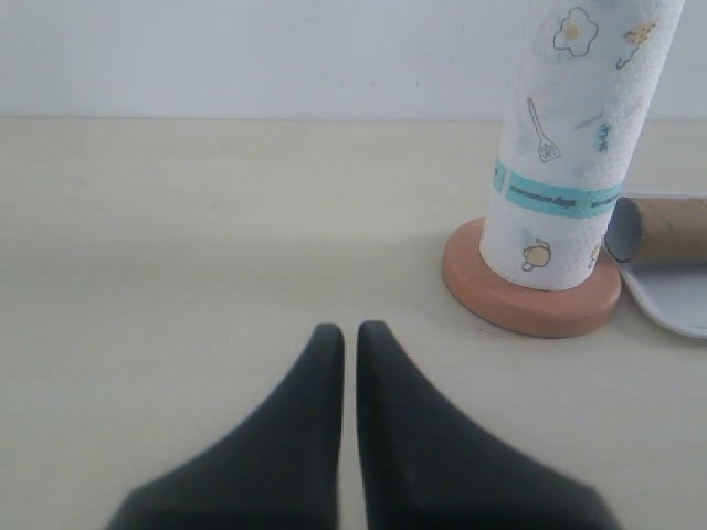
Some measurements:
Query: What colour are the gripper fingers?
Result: Dark grey, nearly black.
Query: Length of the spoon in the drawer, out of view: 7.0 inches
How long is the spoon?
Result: The spoon is 7.0 inches long.
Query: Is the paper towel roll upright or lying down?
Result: The paper towel roll is standing upright.
Query: camera to point (254, 426) longer than camera to point (411, 285)?
Result: Nope.
Query: Work out whether the holder located at (529, 315) or the soft towel roll located at (573, 144) is the more distant one.
Result: The holder is the farther one.
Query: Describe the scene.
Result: A patterned paper towel roll stands on a round base at the right of a pale tabletop. Beside it, a brown cardboard tube rests on a light-coloured tray, partly out of view. Two dark gripper fingers reach in from the bottom, and the rest of the table is empty.
Query: Tell me how far into the scene point (580, 214) sits, measured from the camera. A rough figure will do.
Result: 34 cm from the camera.
